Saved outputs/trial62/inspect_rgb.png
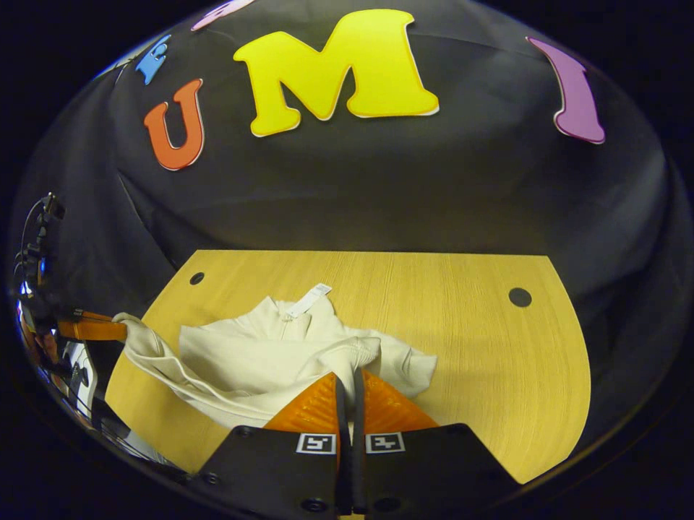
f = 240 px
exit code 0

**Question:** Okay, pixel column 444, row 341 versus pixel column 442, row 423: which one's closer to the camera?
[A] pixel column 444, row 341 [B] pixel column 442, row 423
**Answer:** [B]

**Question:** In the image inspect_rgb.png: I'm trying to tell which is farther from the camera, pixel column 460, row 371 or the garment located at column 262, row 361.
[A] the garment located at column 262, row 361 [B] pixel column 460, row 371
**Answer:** [A]

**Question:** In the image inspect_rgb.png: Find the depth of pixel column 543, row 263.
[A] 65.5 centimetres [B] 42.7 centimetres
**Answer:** [B]

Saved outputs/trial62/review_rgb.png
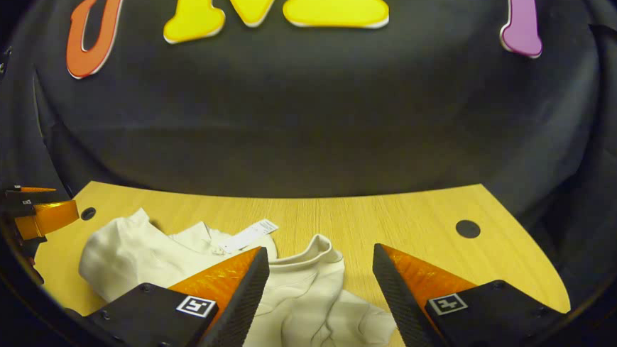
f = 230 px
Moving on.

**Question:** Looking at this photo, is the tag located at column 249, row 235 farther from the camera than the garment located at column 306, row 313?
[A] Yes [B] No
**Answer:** [A]

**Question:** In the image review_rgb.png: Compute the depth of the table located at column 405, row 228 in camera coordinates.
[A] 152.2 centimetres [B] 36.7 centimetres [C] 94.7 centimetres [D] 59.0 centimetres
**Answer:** [B]

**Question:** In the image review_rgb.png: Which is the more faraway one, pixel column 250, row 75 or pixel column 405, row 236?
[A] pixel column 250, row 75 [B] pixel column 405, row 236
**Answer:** [B]

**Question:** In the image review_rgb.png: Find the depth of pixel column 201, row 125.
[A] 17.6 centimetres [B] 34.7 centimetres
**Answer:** [B]

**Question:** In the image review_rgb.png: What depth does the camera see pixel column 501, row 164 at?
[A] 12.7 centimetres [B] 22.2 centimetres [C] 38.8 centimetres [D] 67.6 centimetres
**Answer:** [C]

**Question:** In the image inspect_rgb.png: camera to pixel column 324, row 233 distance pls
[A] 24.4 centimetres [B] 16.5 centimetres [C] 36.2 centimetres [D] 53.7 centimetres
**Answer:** [D]

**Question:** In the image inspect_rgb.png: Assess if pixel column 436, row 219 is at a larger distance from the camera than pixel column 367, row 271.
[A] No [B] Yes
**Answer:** [A]

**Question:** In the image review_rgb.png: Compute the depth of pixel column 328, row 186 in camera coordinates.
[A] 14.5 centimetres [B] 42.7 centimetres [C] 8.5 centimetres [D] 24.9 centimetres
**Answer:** [B]

